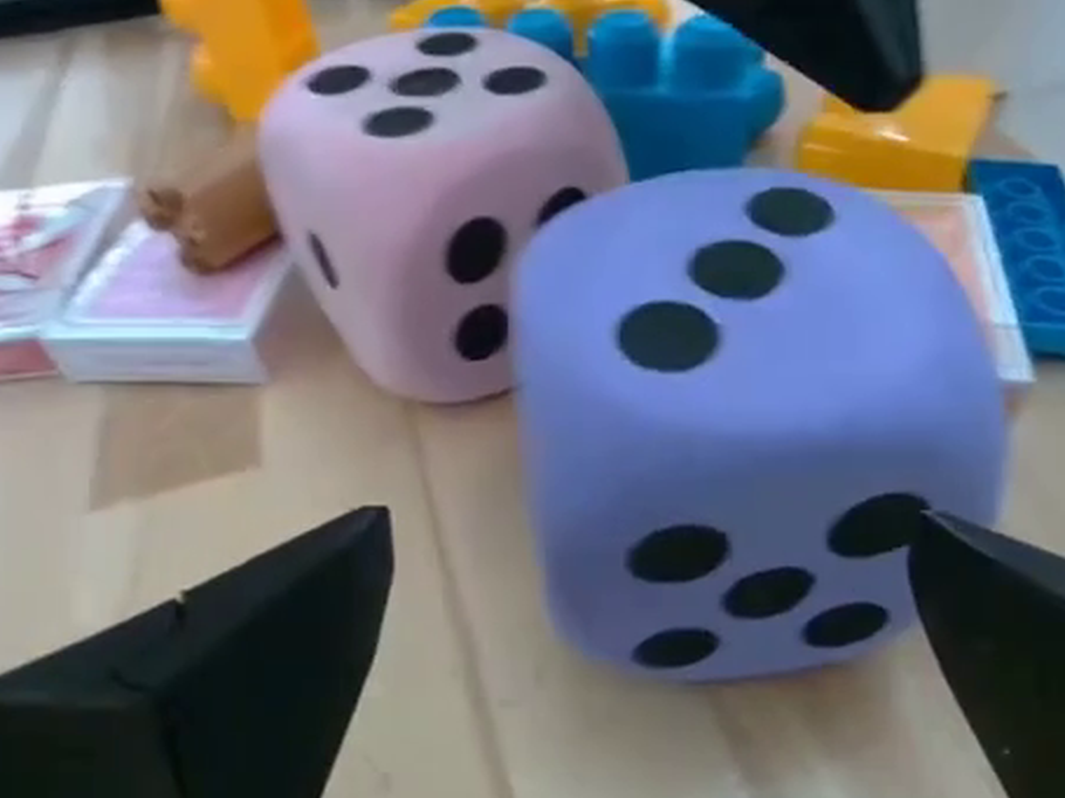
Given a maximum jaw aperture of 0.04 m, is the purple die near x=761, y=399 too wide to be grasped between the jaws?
yes
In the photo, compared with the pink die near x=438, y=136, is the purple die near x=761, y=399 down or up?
down
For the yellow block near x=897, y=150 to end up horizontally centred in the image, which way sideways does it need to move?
left
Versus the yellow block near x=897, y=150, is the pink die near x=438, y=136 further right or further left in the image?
left
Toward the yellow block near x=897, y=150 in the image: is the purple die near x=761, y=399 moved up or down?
up
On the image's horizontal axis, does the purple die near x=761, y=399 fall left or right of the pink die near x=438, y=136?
right
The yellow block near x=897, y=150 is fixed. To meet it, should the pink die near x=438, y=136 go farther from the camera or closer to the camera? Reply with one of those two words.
farther
